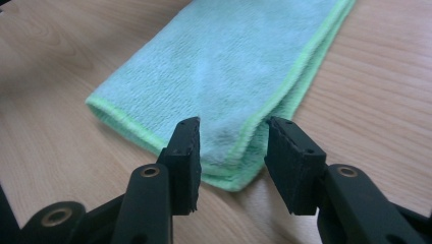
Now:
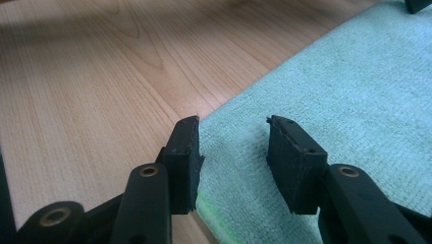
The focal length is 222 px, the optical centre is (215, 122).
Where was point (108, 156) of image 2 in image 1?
[58, 129]
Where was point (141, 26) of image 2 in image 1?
[76, 47]
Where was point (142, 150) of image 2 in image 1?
[80, 119]
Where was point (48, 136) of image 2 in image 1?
[16, 131]
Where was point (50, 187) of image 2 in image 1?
[20, 157]
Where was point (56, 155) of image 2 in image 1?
[23, 139]
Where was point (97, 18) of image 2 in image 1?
[44, 51]
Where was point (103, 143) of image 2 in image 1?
[54, 123]
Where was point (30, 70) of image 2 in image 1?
out of view
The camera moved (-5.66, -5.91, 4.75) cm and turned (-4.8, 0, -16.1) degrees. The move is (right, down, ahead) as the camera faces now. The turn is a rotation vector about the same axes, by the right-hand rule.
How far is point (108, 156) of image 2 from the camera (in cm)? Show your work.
In image 1: (58, 129)
Lens distortion: small
Corrected for the turn = (58, 129) rotated by (4.8, 0, 16.1) degrees = (63, 66)
Shift in y = 66 − 156 = -90 px
Pixels from centre = 66 − 122 = -56 px
Depth = (focal length × move down − pixels from centre × move ahead) / shift = (222 × (-5.91) − (-56) × 4.75) / (-90) = (-1312.02 − (-266)) / (-90) = -1046.02 / (-90) = 11.6 cm
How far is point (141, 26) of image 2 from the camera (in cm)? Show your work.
In image 1: (76, 47)
Lens distortion: small
Corrected for the turn = (76, 47) rotated by (4.8, 0, 16.1) degrees = (100, -12)
Shift in x = 100 − 141 = -41 px
Pixels from centre = 100 − 215 = -115 px
Depth = (focal length × move right − pixels from centre × move ahead) / shift = (222 × (-5.66) − (-115) × 4.75) / (-41) = (-1256.52 − (-546.25)) / (-41) = -710.27 / (-41) = 17.3 cm
